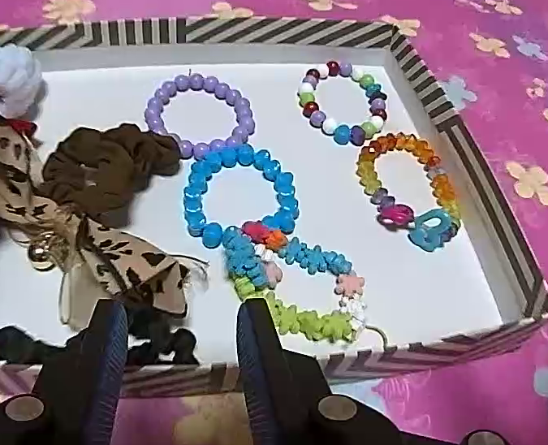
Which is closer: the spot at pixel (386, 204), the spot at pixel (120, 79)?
The spot at pixel (386, 204), I think.
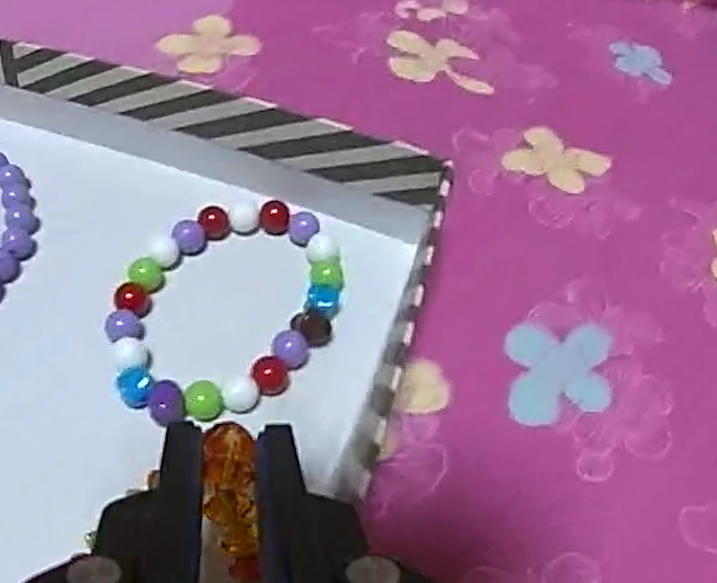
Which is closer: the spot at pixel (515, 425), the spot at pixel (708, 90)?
The spot at pixel (515, 425), I think.
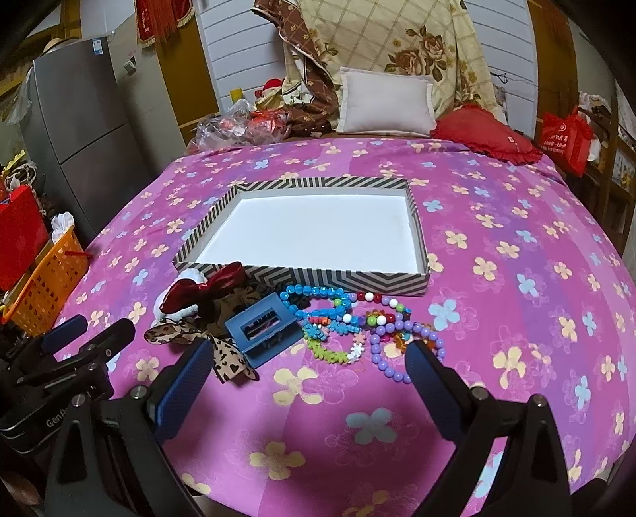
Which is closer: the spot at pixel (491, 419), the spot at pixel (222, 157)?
The spot at pixel (491, 419), I think.
